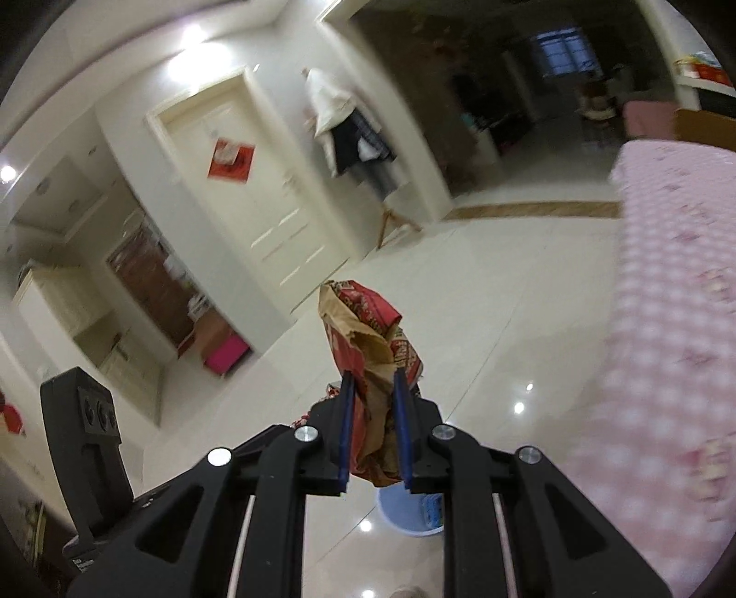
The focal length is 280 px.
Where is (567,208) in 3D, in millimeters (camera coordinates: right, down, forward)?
(1400, -708, 1578)

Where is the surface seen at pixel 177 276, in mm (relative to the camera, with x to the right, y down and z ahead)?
(-2537, -422, 3114)

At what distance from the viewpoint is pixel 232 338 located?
2.105 meters

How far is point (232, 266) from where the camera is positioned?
1917 mm

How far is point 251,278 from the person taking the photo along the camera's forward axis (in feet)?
6.645

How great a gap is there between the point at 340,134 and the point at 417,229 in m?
1.071

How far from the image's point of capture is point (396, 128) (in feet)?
6.401

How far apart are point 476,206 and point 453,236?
537 mm

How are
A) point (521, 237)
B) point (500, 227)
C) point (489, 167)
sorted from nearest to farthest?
point (521, 237) < point (500, 227) < point (489, 167)

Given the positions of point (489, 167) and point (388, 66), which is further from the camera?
point (489, 167)

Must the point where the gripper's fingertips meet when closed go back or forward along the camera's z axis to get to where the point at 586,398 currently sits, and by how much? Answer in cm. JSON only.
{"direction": "forward", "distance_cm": 57.6}

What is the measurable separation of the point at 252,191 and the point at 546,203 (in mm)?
2357

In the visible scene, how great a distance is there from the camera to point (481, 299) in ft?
4.484

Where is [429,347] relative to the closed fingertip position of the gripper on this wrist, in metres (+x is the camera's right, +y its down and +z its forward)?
(0.275, 0.147, 1.161)

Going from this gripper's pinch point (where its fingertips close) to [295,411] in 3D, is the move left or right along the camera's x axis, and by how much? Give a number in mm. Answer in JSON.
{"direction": "left", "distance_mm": 394}

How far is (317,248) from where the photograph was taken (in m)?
2.563

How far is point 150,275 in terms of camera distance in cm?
296.4

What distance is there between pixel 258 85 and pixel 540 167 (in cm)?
284.6

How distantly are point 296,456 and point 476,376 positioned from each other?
1.082 m

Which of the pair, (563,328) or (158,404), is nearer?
(563,328)

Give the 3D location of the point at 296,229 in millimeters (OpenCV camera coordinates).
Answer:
(-657, -699, 2399)

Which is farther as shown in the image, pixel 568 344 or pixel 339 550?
pixel 568 344

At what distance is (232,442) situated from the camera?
4.641 ft

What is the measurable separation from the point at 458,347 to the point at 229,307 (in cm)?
163.3

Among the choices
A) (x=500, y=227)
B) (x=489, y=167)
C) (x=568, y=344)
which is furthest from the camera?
(x=489, y=167)

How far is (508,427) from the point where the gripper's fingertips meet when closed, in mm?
887

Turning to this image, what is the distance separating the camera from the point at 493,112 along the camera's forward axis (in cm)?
319.9
